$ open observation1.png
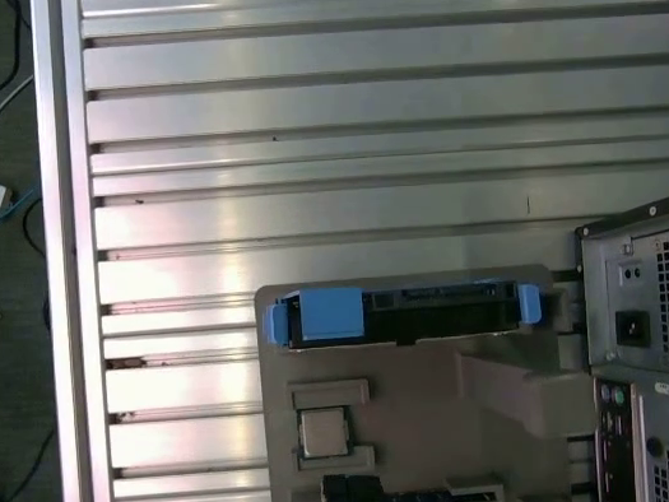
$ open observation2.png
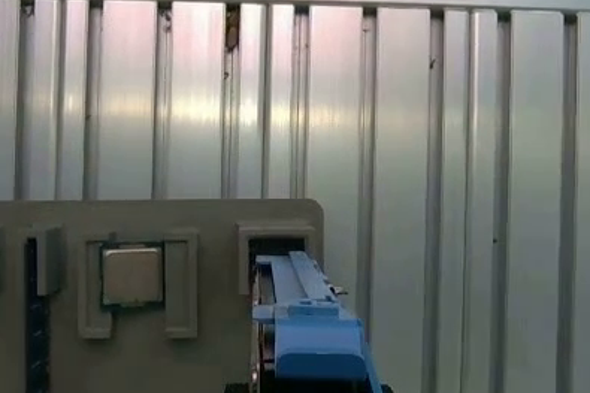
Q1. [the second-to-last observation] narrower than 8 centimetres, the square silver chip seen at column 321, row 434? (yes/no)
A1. Yes

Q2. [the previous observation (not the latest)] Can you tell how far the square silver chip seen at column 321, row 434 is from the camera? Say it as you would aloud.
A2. Thirty-five centimetres

